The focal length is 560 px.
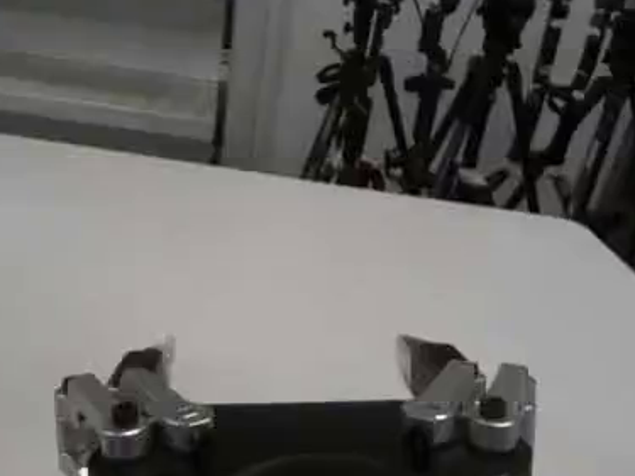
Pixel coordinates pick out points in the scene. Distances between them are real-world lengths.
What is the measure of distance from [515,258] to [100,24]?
119.9cm

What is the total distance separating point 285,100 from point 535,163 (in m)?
0.65

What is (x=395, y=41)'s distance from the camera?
4.791ft

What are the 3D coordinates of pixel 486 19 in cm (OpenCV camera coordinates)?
(33.7, -43.7, 114.5)

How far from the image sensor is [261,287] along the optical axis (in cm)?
40.8

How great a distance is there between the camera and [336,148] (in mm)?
1149

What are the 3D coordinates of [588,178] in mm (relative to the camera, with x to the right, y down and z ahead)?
(533, -117, 1146)

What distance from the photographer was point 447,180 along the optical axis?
1209 mm

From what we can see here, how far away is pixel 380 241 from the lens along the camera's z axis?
20.28 inches

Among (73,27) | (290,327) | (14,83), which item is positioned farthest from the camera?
(73,27)

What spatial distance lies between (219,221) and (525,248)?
29.3 cm

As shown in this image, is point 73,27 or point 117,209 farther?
point 73,27

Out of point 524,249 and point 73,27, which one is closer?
point 524,249

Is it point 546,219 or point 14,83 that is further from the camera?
point 14,83

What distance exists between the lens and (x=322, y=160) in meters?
1.16

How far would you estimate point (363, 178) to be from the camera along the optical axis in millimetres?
1147

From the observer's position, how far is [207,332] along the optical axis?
0.35m

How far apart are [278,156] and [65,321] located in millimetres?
1259

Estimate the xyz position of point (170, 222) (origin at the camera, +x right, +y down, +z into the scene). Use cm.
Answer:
(-12.9, -1.3, 48.0)

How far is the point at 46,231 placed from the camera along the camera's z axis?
432 mm

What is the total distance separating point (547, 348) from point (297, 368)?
7.14 inches

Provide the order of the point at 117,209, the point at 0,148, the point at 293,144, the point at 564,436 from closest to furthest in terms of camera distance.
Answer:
the point at 564,436, the point at 117,209, the point at 0,148, the point at 293,144

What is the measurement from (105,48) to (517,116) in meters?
0.98
